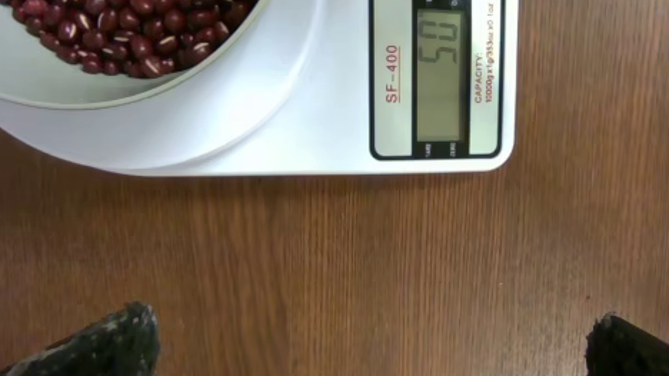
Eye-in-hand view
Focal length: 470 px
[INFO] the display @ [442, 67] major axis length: 5.2 centimetres.
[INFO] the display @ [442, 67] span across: 2.0 centimetres.
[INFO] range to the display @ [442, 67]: 18.9 centimetres.
